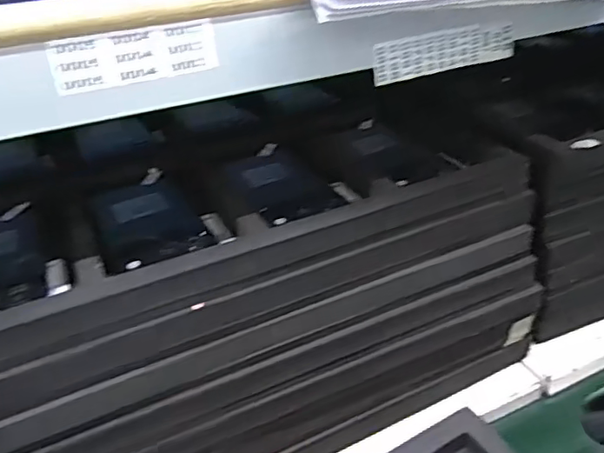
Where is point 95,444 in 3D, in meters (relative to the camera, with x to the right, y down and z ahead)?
(-0.145, 0.153, 0.426)

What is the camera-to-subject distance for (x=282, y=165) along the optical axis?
54.6cm

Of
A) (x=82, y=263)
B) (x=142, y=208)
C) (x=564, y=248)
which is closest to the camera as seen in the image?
(x=82, y=263)

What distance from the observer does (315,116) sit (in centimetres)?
66.4

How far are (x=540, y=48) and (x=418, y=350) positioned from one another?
491 mm

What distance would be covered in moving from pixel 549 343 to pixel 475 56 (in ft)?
1.21

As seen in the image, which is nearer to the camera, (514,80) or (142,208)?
(142,208)

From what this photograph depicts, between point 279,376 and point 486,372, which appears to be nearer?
point 279,376

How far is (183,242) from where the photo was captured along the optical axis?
17.24 inches

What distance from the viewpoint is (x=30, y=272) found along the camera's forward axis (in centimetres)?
42.2

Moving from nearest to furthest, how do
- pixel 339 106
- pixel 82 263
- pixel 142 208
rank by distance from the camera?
1. pixel 82 263
2. pixel 142 208
3. pixel 339 106

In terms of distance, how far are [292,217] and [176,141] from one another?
0.807 feet

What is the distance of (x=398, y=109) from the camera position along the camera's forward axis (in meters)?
0.63

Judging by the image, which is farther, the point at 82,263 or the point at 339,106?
the point at 339,106

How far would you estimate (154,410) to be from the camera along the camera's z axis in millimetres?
442

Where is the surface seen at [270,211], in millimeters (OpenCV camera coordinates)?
(-25, -13, 465)

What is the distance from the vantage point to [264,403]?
1.622 ft

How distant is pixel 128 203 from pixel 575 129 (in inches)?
16.81

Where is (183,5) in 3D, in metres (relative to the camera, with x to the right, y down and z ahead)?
(-0.070, -0.131, 0.335)

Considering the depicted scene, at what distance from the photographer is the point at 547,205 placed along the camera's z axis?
0.54 m

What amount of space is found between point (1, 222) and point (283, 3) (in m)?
0.30

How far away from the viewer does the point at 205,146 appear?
0.62 meters

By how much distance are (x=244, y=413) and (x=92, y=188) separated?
0.24 metres
